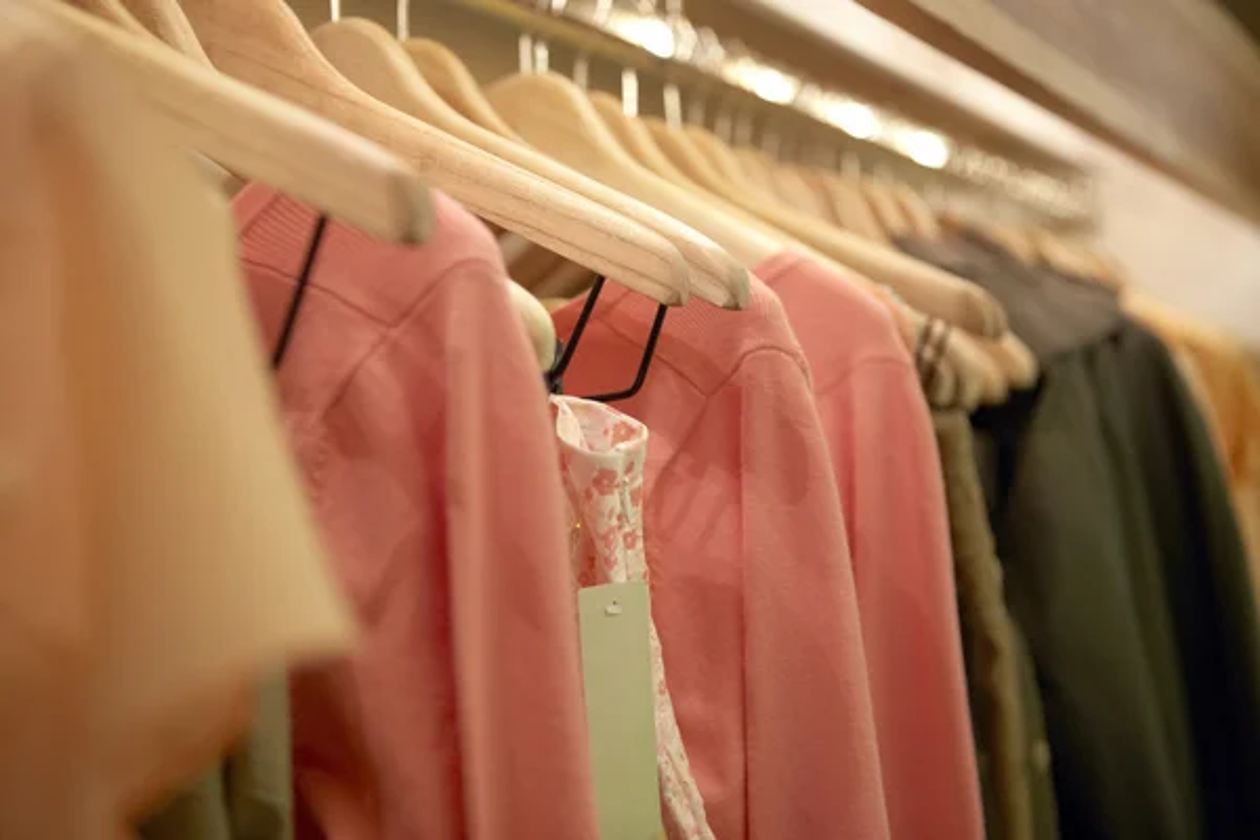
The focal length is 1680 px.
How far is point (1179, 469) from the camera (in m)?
0.953
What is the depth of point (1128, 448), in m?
0.938
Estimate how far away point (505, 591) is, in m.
0.561
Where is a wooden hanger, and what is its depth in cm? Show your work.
Position in the image: (429, 108)
Edges: (316, 32), (740, 288)
Size in pixels = sqrt((740 - 316)^2 + (288 - 32)^2) = 495 px
Physical size ≈ 21.0 cm
Distance from the camera = focal length * physical size / size in pixels = 1680 * 21.0 / 495 = 71.3 cm
